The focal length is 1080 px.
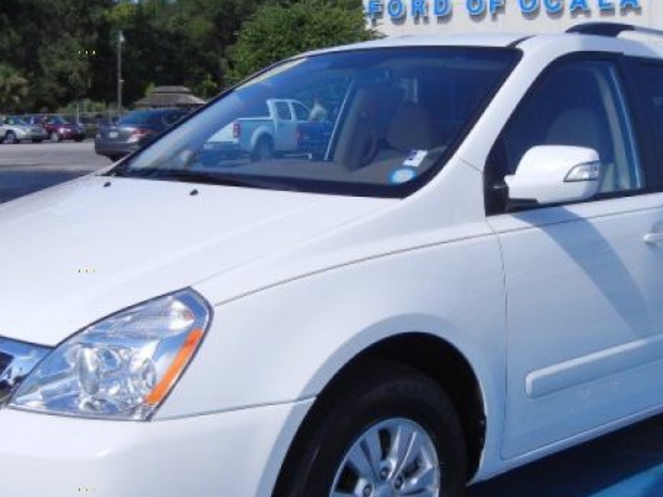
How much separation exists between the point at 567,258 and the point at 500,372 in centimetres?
52

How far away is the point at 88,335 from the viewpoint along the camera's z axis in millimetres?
2879

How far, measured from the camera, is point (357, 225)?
128 inches

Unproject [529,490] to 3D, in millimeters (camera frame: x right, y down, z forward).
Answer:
(830, 1011, 4539)

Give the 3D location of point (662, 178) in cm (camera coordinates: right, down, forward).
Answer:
(136, -29, 436)

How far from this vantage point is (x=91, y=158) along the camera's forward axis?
107 feet

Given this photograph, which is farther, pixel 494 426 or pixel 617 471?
pixel 617 471

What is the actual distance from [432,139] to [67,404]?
161cm

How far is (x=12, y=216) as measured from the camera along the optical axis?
3906 mm

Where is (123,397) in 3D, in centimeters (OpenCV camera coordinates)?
(-54, 38, 282)

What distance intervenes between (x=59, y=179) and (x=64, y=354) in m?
20.1

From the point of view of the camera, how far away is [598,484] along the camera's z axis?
458cm

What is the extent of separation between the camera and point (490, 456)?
3630mm

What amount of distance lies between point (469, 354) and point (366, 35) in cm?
3038

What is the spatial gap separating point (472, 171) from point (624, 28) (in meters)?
1.35

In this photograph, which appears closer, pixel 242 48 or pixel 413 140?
pixel 413 140

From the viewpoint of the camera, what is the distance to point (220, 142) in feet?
14.3

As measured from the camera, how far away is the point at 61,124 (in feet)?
176

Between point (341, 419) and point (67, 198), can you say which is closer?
point (341, 419)

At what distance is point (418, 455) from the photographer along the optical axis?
11.2ft

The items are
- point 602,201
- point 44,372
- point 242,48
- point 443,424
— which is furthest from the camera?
point 242,48

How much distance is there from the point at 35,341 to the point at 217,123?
183 cm

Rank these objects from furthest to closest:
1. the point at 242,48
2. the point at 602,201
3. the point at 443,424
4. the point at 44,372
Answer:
1. the point at 242,48
2. the point at 602,201
3. the point at 443,424
4. the point at 44,372
